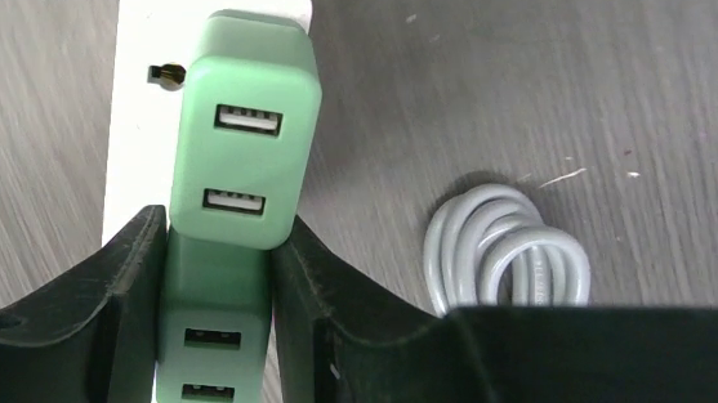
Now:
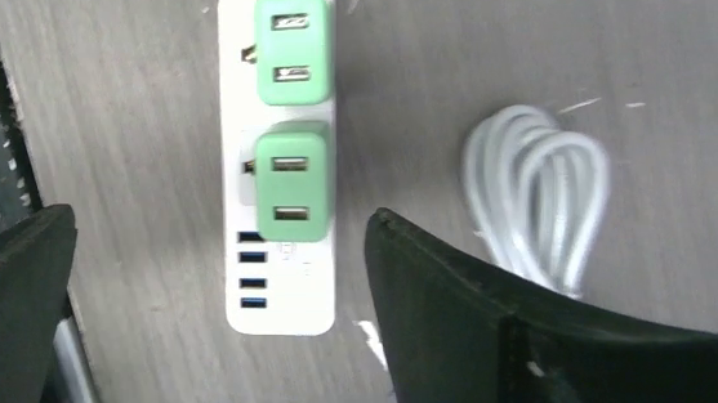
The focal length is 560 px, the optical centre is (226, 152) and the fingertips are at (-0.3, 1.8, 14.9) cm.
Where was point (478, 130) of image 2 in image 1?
[445, 211]
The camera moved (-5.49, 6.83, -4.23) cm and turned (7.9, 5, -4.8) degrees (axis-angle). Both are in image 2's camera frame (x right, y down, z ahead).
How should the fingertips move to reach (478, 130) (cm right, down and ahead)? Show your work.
Match in image 1: (445, 211)
Lens distortion: small
Without the rotation = (445, 211) rotated by (-7.9, -5, 4.8) degrees = (386, 304)
Shift in y = 304 - 130 = 174 px
Pixels from centre = 304 - 152 = 152 px
Depth = (focal length * move down - pixels from centre * move ahead) / shift = (560 * 6.83 - 152 * (-4.23)) / 174 = (3824.8 - (-642.96)) / 174 = 4467.76 / 174 = 25.7 cm
Right of the camera = (x - centre x) * depth / focal length = (478 - 226) * 25.7 / 560 = 11.6 cm
Down from the camera = (y - centre y) * depth / focal length = (130 - 152) * 25.7 / 560 = -1.0 cm
From the fingertips = (right, down, depth) - fingertips = (11.6, -1.0, 25.7) - (-0.3, 1.8, 14.9) = (11.9, -2.8, 10.8) cm
Would the fingertips close on that exact spot? no
